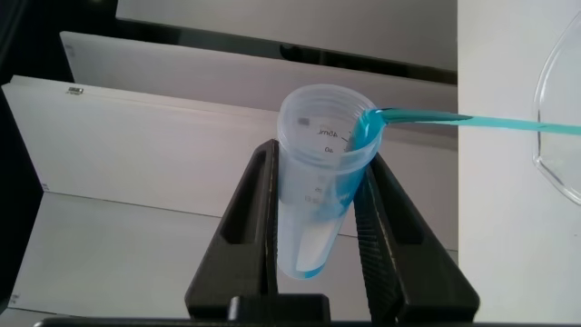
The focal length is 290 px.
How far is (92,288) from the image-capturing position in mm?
1058

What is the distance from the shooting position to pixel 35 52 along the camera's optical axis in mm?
1154

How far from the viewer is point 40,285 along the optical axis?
1065mm

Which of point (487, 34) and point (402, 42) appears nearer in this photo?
point (487, 34)

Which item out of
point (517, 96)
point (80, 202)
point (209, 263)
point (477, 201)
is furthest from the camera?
point (80, 202)

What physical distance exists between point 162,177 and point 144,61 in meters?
0.421

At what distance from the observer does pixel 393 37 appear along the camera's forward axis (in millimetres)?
1434

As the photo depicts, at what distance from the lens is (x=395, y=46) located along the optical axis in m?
1.434

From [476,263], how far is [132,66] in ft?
3.792

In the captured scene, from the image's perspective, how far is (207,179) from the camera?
0.997 metres

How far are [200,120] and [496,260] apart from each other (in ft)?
2.612

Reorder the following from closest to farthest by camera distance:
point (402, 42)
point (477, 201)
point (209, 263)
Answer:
point (209, 263)
point (477, 201)
point (402, 42)

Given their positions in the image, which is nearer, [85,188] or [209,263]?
[209,263]

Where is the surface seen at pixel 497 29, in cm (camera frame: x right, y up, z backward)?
(22.0, 13.7, -30.0)

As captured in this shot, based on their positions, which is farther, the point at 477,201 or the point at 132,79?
the point at 132,79

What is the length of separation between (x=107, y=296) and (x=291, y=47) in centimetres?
130.8

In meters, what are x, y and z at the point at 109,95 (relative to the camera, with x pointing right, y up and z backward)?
(-0.534, 0.202, -0.885)

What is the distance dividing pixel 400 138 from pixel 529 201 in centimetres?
66.4

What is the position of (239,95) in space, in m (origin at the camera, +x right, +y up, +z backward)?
(-0.168, 0.244, -1.077)

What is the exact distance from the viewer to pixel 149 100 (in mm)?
884

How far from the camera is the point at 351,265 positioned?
103.4cm

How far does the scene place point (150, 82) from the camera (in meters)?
1.078

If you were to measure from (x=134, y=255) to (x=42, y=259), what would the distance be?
349 mm
